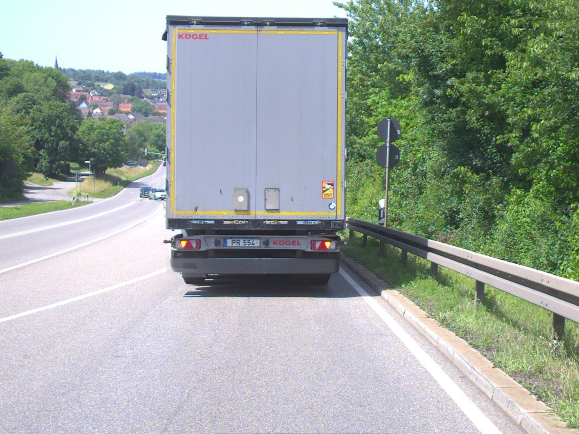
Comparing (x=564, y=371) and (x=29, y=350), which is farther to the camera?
(x=29, y=350)

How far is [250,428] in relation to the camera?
26.3 ft

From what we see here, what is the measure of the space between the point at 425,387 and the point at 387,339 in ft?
10.1

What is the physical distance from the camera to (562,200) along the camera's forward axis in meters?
21.9

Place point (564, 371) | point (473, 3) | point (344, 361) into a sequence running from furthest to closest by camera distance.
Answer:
point (473, 3) → point (344, 361) → point (564, 371)

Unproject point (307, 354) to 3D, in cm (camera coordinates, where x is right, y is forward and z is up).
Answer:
(17, 1164, -129)

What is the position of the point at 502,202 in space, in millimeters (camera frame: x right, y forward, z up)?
(4664, 27158, 317)

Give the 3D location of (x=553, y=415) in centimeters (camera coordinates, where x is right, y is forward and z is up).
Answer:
(171, 802, -128)

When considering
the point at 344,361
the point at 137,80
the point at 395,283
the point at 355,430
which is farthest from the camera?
the point at 395,283

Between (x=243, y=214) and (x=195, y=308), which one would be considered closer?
(x=195, y=308)

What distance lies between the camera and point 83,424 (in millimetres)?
8186

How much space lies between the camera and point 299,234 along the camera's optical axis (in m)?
21.1

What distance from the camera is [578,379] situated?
9.64 meters

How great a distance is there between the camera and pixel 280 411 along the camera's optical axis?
8539mm

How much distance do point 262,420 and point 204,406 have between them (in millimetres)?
785

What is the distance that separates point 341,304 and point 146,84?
4.08 m

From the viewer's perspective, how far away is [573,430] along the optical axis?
750 cm

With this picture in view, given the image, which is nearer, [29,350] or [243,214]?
[29,350]

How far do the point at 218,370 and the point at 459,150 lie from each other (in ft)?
69.1

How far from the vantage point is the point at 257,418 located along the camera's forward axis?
8399mm

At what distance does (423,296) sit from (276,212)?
2401 millimetres

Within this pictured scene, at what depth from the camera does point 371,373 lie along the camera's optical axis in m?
10.5

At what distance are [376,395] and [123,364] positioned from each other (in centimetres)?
260
